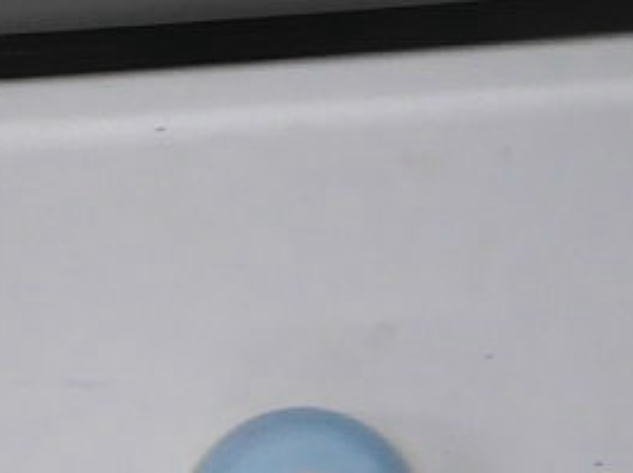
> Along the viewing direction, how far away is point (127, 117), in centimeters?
Point (127, 117) is at a depth of 33.5cm.
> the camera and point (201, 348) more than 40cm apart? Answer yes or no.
No.
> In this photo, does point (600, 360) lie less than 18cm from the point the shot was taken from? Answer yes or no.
No.
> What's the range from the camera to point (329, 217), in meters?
In this image, the depth of point (329, 217) is roughly 0.326m.
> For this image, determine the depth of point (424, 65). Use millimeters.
The estimated depth of point (424, 65) from the camera is 347mm.
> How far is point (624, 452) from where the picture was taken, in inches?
From where the picture was taken, point (624, 452) is about 12.0in away.
